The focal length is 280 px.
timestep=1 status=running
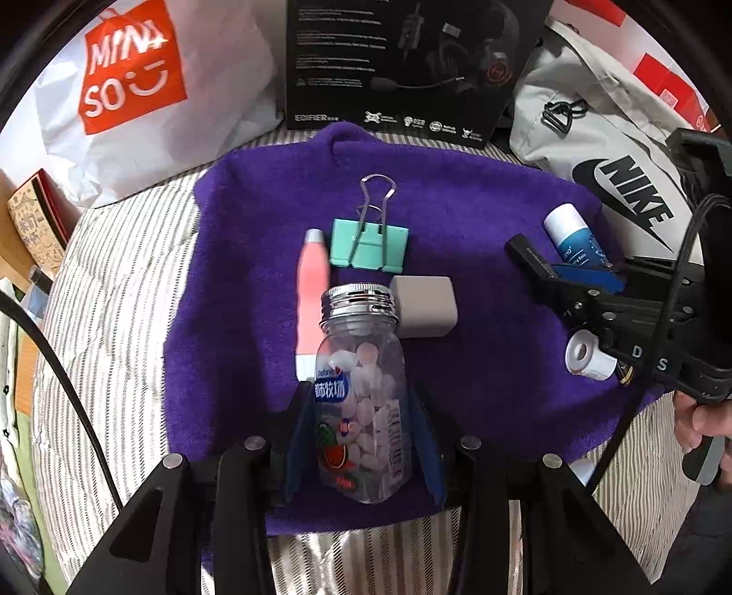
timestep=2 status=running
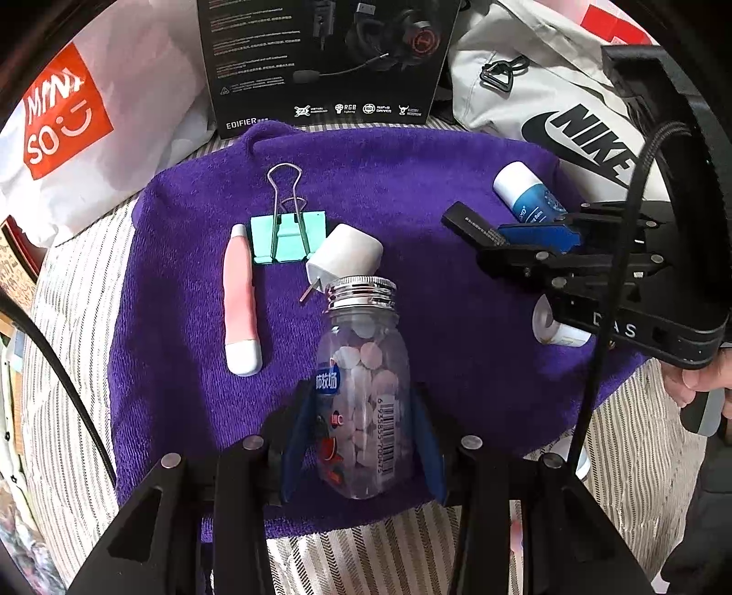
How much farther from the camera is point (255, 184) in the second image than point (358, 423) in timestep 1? 7.0 centimeters.
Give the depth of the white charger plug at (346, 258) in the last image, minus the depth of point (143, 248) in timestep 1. -3.1 centimeters.
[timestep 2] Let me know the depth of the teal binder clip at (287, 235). 14.4 centimeters.
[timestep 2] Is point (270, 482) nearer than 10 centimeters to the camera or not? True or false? True.
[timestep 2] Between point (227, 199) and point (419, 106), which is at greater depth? Point (419, 106).
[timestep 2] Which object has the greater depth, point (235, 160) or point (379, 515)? Point (235, 160).
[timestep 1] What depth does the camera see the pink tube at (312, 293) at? 14.1 centimeters.
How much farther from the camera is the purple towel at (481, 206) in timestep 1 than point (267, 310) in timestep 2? 5.6 centimeters.
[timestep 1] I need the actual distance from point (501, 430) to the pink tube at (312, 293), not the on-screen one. 12.9 centimeters.
